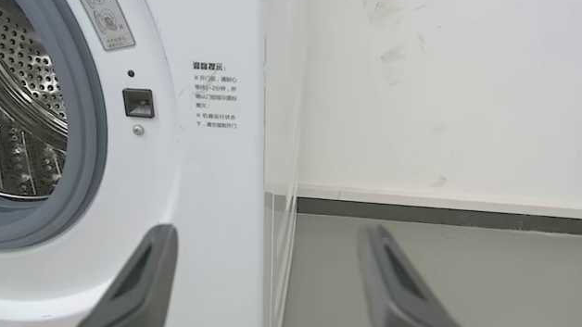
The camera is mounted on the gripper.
What's the camera's distance to point (261, 120)?
(a) 66.4 centimetres
(b) 133.0 centimetres
(c) 33.1 centimetres
(c) 33.1 centimetres

What's the distance from my viewpoint to point (405, 217)?
(a) 48.3 centimetres
(b) 106.0 centimetres
(b) 106.0 centimetres

For this image, is the camera closer to point (271, 121) or not, when compared with point (316, 19)?
(a) Yes
(b) No
(a) Yes

is point (549, 137) nearer to camera compared to point (101, 163)
(a) No
(b) Yes
(a) No

How far away does point (325, 320) sit from the point where this was shot?
(a) 144.4 centimetres
(b) 79.7 centimetres
(b) 79.7 centimetres

Can you measure point (101, 163) to point (549, 137)?
(a) 135.8 centimetres
(b) 211.1 centimetres
(c) 328.2 centimetres
(d) 87.4 centimetres
(d) 87.4 centimetres

